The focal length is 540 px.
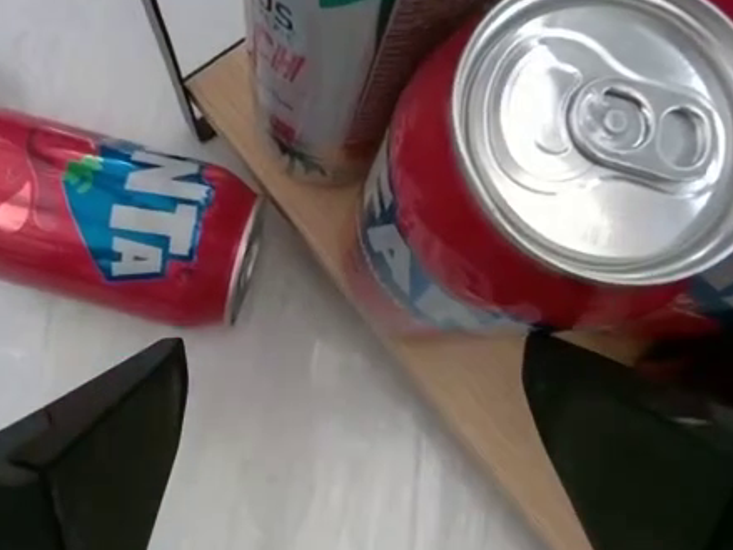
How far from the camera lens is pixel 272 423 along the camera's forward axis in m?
0.24

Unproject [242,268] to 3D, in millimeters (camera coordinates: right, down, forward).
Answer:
(-46, -2, 196)

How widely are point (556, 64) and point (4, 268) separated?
0.608 feet

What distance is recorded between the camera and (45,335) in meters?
0.23

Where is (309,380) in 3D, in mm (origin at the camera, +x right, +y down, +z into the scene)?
(-26, 48, 244)

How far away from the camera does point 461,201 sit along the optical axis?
9.3 cm

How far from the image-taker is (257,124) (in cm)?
18.9

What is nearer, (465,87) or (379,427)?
(465,87)

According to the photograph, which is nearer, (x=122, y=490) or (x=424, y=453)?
(x=122, y=490)

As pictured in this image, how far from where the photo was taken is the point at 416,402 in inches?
9.85

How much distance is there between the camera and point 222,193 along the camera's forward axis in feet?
0.62

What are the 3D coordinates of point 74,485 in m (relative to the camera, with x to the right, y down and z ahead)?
(-0.035, 0.025, 0.061)

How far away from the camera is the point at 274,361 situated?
243 mm

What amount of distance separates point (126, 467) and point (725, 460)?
0.248 ft

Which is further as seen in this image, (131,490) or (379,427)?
(379,427)

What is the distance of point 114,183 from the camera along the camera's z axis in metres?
0.18

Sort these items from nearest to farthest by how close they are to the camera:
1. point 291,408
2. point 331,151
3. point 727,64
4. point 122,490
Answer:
1. point 122,490
2. point 727,64
3. point 331,151
4. point 291,408

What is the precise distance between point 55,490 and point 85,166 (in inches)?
5.92

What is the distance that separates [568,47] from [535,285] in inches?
1.58

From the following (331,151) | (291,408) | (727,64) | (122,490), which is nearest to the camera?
(122,490)

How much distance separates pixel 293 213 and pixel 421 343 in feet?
0.23

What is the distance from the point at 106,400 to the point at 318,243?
14.2 centimetres

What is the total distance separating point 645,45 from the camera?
0.319 feet
